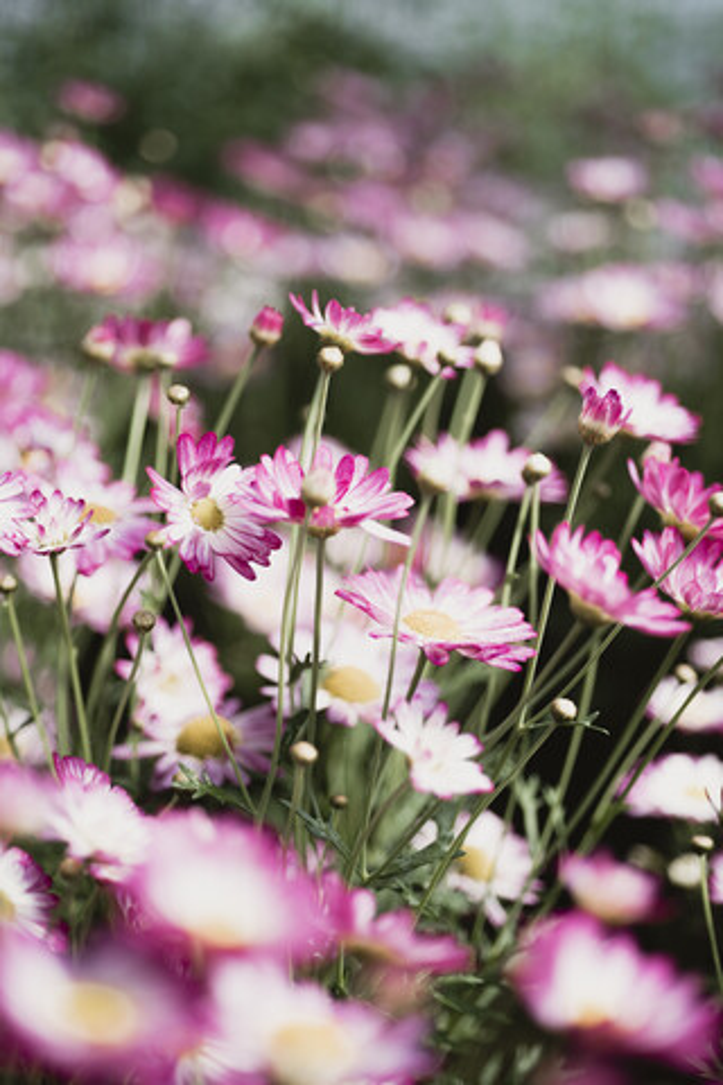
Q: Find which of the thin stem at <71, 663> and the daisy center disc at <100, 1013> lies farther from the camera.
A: thin stem
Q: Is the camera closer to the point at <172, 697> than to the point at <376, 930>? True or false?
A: false
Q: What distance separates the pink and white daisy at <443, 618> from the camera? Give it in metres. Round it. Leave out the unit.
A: 0.50
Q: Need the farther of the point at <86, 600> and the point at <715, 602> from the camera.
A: point at <86, 600>
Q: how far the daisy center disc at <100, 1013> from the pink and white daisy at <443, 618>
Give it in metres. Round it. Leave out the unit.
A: 0.18
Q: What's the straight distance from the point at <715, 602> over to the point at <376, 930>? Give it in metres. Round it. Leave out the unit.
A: 0.13
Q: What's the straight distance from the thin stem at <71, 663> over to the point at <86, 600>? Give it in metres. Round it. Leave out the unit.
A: 0.13
